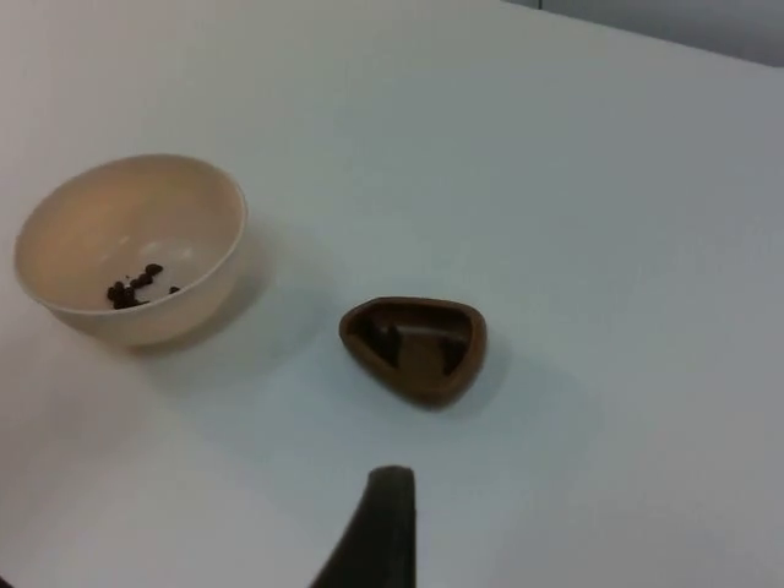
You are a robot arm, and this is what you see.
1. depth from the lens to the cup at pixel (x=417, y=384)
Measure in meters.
0.443 meters
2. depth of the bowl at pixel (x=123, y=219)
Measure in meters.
0.535 meters
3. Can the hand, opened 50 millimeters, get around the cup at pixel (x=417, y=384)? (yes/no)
No
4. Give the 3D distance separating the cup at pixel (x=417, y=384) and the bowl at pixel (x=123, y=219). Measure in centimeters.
25.0 centimeters
